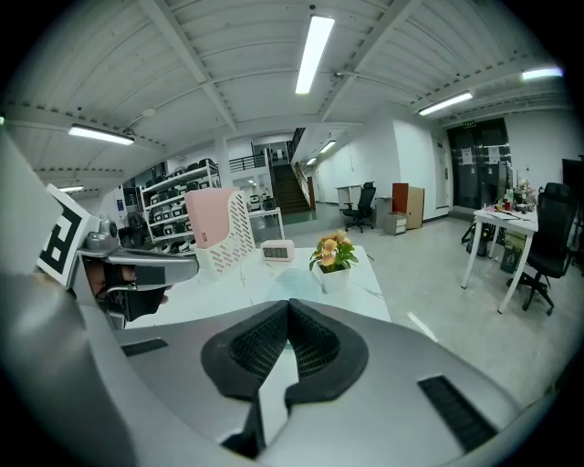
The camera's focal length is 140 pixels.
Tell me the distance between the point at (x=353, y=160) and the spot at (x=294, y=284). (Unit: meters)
I'd say 4.24 m.
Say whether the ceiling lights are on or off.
The ceiling lights are on.
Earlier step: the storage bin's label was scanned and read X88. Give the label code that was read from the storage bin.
X88
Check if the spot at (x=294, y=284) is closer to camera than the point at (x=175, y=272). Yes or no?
No.
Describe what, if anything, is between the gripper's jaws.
A white, pointed shape shows between the black jaws, but it's unclear whether it is being held.
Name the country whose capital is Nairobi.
Kenya
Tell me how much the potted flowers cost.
I can't tell what the potted flowers cost from the photo.
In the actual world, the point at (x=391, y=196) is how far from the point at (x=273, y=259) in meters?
Close to 3.15 m.
